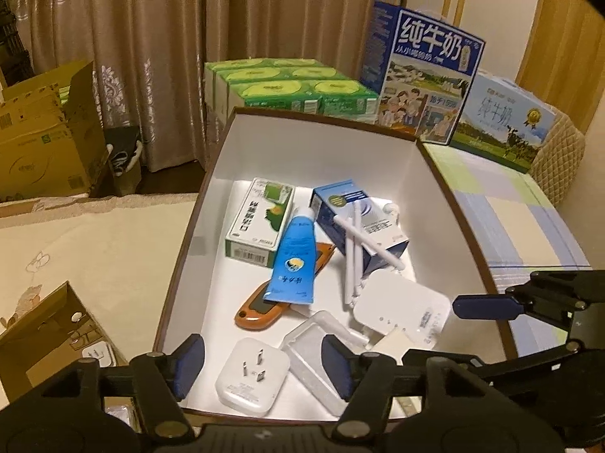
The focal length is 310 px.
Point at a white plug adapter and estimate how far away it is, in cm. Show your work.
Position in the image: (252, 380)
Endpoints: (224, 364), (280, 390)
Span in the image = sqrt((280 - 224)^2 + (390 - 364)^2) = 62 px
True span: about 5.0 cm
Distance from the camera = focal length * true span / span in the image = 310 * 5.0 / 62 = 25.0 cm
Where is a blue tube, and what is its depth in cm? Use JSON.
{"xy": [292, 262], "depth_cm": 32.1}
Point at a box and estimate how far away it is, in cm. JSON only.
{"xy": [355, 142], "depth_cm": 37.1}
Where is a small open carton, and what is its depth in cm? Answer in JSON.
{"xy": [51, 333], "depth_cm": 49.7}
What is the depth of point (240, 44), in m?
1.135
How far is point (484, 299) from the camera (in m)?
0.176
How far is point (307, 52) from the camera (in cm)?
117.9
